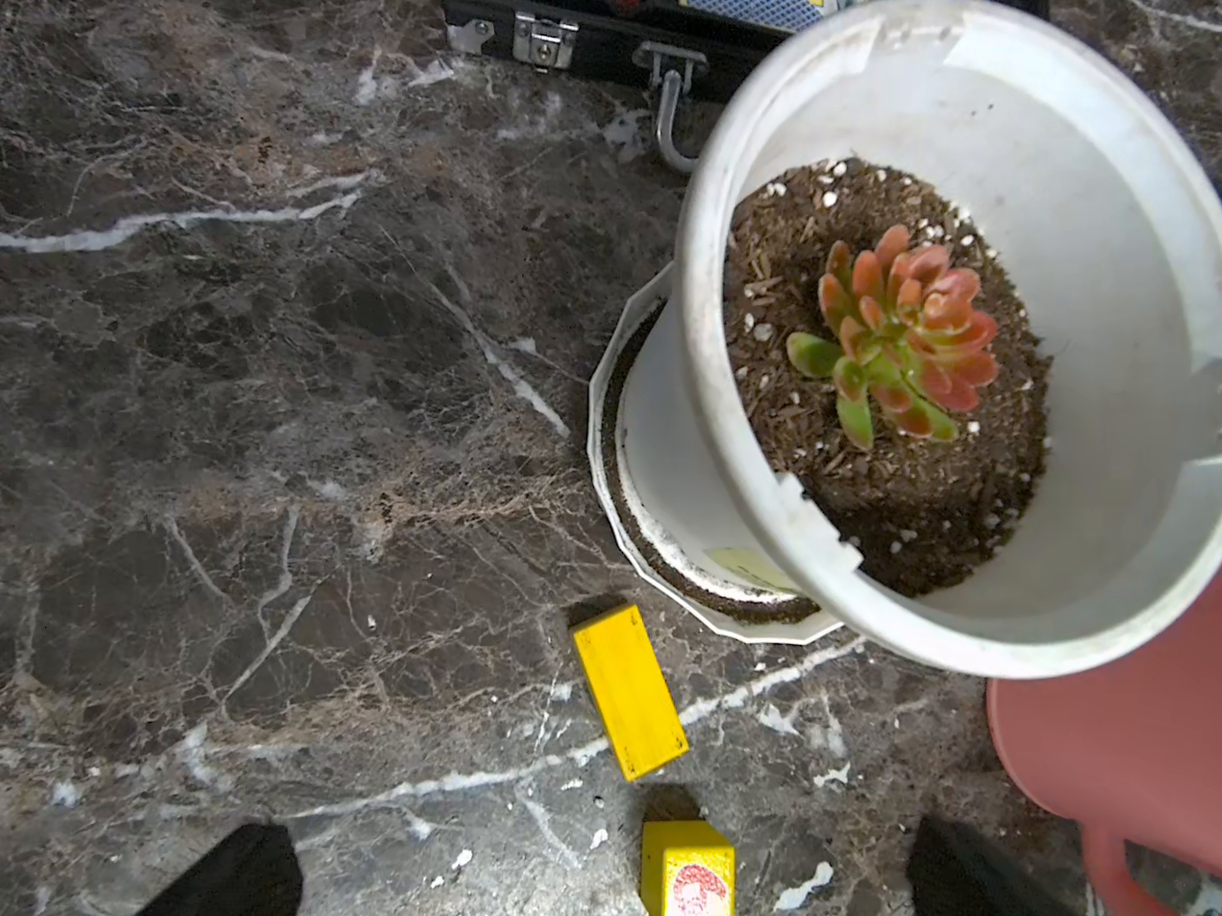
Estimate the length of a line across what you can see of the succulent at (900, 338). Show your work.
Physical size: about 6.1 cm
Edges: (849, 439), (946, 250)
Apparent size = sqrt((946 - 849)^2 + (439 - 250)^2) = 212 px
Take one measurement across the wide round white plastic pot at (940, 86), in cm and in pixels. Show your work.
Physical size: about 16.6 cm
Edges: (870, 636), (1070, 38)
Apparent size = sqrt((1070 - 870)^2 + (636 - 38)^2) = 631 px
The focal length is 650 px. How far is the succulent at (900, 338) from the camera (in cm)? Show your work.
Distance from the camera = focal length * physical size / apparent size = 650 * 6.1 / 212 = 18.7 cm
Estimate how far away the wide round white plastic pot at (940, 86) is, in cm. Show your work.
Distance from the camera = focal length * physical size / apparent size = 650 * 16.6 / 631 = 17.1 cm
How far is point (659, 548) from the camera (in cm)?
27.8
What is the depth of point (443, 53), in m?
0.293
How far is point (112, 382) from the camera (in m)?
0.249
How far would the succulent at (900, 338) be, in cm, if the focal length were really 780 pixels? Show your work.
Distance from the camera = focal length * physical size / apparent size = 780 * 6.1 / 212 = 22.4 cm
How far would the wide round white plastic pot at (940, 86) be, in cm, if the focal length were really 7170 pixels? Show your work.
Distance from the camera = focal length * physical size / apparent size = 7170 * 16.6 / 631 = 188.6 cm
